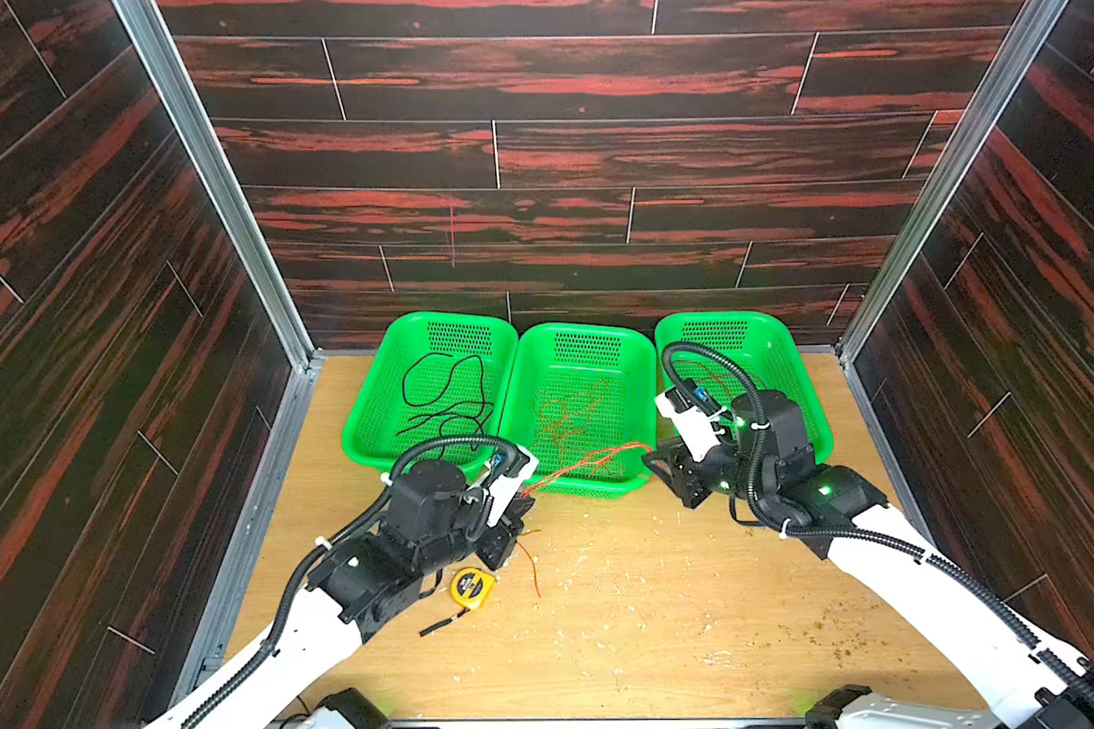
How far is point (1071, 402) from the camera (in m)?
0.72
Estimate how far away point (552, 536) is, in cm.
96.1
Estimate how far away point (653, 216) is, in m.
0.98
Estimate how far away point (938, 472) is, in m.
0.97
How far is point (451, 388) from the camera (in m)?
1.16
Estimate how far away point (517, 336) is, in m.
1.12
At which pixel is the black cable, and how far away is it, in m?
(445, 412), 1.120 m
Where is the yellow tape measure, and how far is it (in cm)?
(472, 587), 88.5 cm
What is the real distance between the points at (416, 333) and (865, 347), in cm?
94.4
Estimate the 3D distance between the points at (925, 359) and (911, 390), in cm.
6.4
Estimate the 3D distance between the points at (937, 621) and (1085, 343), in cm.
48.3
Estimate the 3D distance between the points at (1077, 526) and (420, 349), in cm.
108.2
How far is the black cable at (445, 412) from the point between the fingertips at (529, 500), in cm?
43.1
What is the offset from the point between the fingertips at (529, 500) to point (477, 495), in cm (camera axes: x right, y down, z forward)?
-5.8, -1.8, -8.0
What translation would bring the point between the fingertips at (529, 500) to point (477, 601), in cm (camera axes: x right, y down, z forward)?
-8.5, 17.7, 13.5
